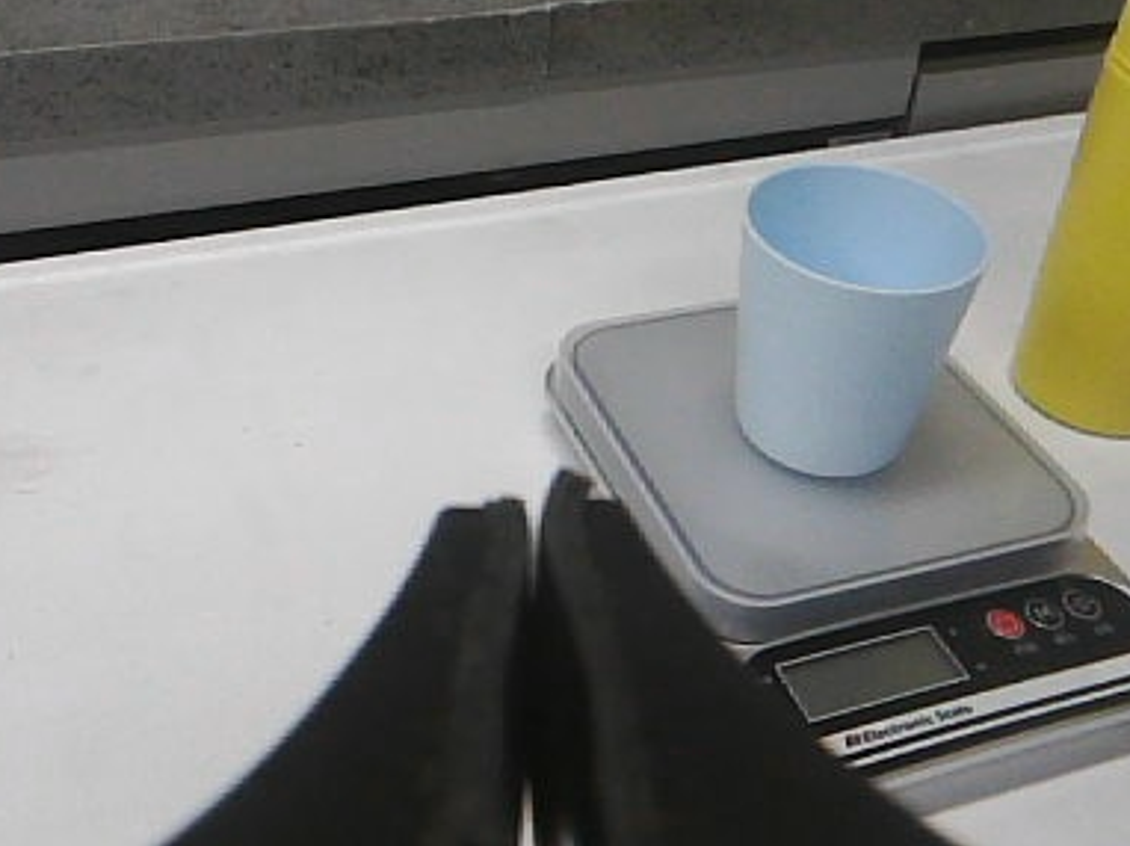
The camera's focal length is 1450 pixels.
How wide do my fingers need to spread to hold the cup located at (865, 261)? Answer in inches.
2.6

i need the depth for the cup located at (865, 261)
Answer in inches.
19.0

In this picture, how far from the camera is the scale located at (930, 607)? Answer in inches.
17.8

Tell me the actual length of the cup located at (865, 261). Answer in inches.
3.9

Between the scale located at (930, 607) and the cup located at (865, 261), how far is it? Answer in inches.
4.4

